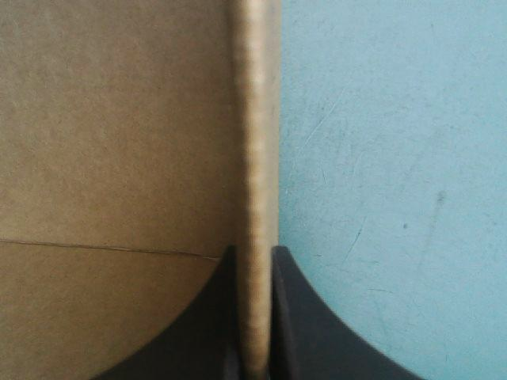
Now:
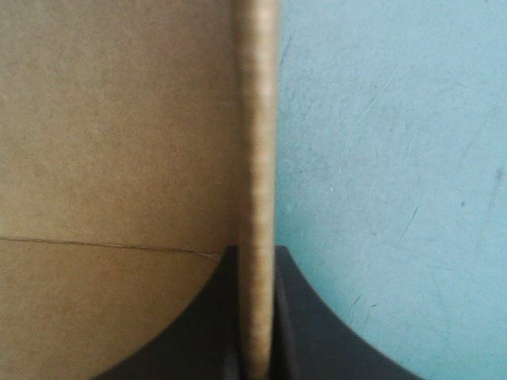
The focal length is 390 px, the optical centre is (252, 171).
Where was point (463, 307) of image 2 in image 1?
[403, 330]
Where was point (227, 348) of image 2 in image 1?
on the gripper
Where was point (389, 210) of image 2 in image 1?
[333, 231]
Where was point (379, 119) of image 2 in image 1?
[325, 140]
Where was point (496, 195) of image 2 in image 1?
[437, 219]
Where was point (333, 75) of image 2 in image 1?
[281, 96]
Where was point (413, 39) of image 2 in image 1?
[360, 62]
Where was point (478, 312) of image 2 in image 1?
[419, 335]
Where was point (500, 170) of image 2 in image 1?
[442, 194]
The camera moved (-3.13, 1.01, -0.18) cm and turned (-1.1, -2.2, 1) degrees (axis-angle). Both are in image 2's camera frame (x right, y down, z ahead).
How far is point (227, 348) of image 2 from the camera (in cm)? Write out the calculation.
Same point in image 1: it moves with the camera, so can't triangulate
Depth ~ 6.9 cm
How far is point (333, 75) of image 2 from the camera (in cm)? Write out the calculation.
Same point in image 1: (281, 96)
Lens distortion: small
Corrected for the turn = (281, 96) rotated by (1.1, 2.2, -1) degrees = (295, 87)
Shift in x = 295 - 333 = -38 px
Pixels from centre = 295 - 252 = 43 px
Depth = (focal length * move right - pixels from centre * move ahead) / shift = (390 * (-3.13) - 43 * (-0.18)) / (-38) = (-1220.7 - (-7.74)) / (-38) = -1212.96 / (-38) = 31.9 cm
